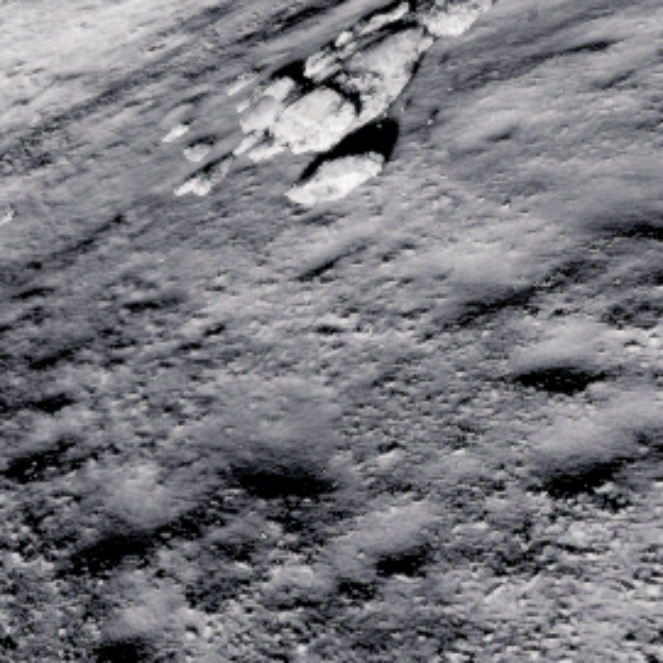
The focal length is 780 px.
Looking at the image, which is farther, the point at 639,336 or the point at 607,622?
the point at 639,336

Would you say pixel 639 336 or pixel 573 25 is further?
pixel 573 25

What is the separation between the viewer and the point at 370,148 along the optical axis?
36.5 ft

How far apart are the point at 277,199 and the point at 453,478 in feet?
19.1

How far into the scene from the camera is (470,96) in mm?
11116

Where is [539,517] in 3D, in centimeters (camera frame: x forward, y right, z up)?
(614, 136, -125)

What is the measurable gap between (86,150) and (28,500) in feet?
41.6

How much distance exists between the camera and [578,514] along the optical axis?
6051 millimetres

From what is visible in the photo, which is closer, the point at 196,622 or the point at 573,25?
the point at 196,622

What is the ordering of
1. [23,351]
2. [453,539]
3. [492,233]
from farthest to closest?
[23,351], [492,233], [453,539]

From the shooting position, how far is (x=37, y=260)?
14.3 meters

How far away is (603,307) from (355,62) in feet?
22.9

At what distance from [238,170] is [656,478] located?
28.1ft

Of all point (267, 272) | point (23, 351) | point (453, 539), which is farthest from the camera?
point (23, 351)

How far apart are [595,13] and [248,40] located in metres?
9.84

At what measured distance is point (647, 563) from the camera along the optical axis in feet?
18.5

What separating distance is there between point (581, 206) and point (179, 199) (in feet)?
22.7

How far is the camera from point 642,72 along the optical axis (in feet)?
33.1

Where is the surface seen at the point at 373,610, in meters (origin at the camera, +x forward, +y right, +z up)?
(6.00, 0.22, -1.93)

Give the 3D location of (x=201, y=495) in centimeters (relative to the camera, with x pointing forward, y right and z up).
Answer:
(747, -126, -151)

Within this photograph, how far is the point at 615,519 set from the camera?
234 inches

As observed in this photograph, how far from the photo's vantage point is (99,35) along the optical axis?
27.8 metres

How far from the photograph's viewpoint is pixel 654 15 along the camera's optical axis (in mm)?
10922
